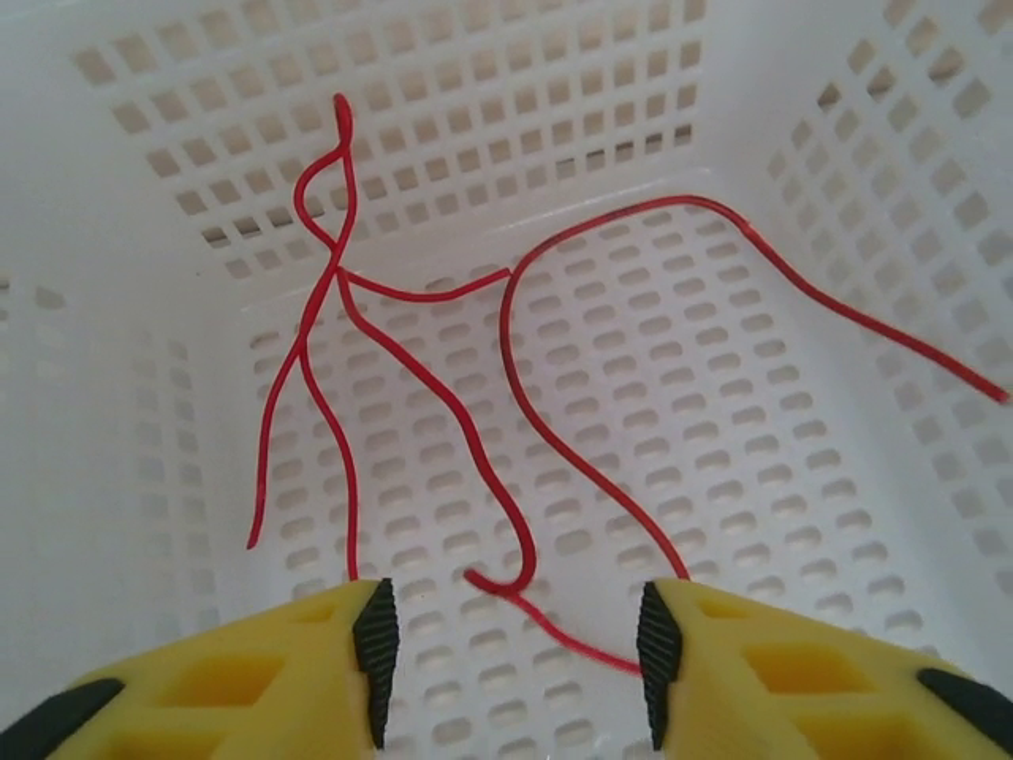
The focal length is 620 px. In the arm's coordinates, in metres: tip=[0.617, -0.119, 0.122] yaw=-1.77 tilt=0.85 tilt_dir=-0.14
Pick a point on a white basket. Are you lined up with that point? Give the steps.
White basket: pixel (475, 95)
Where the gripper would land, going straight down: (539, 624)
Offset right in the image: about -0.012 m
Offset up in the image: about 0.137 m
Image right, in the arm's axes = (cos(yaw), sin(yaw)) = (cos(-1.77), sin(-1.77)) = (-0.198, -0.980)
Image up, in the arm's axes = (-sin(yaw), cos(yaw)) = (0.980, -0.198)
Move = offset right * image right + offset up * image up = -0.012 * (-0.198, -0.980) + 0.137 * (0.980, -0.198) = (0.137, -0.015) m
Goal = tip + move = (0.617, -0.119) + (0.137, -0.015) = (0.754, -0.134) m
Distance to move = sqrt(0.137^2 + (-0.015)^2) = 0.138 m
Lined up (within 0.02 m)? 0.138 >= 0.02, so no
